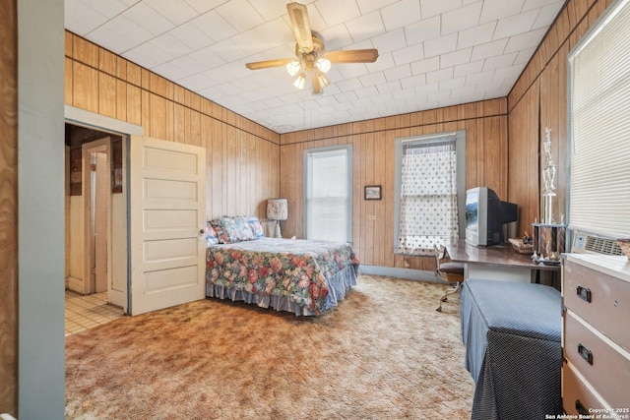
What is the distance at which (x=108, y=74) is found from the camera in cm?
276

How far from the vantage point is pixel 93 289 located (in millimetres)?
3730

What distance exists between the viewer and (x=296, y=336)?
8.03ft

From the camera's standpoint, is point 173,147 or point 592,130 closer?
point 592,130

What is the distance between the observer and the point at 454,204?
4.13 meters

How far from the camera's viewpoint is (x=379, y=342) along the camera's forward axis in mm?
2350

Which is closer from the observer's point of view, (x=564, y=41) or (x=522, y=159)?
(x=564, y=41)

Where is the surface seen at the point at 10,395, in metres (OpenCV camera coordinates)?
(-0.91, 0.56, 0.78)

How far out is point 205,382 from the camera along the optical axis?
5.85 feet

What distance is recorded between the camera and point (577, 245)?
1.79 meters

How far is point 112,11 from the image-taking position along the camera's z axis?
220 cm

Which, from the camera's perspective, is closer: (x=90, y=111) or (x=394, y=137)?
(x=90, y=111)

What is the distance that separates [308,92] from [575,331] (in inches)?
143

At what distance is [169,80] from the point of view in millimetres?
3393

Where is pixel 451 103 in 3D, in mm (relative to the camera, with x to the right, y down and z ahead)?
(2145, -1673, 4086)

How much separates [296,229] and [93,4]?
417cm

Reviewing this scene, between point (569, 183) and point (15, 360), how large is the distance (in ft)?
10.5

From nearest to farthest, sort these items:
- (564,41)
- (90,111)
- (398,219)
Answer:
(564,41)
(90,111)
(398,219)

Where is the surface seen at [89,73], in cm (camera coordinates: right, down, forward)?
(-227, -138, 261)

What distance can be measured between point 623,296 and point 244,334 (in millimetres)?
2499

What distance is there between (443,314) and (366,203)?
91.3 inches

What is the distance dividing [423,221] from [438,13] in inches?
116

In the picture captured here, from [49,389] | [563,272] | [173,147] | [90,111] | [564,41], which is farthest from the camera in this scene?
[173,147]
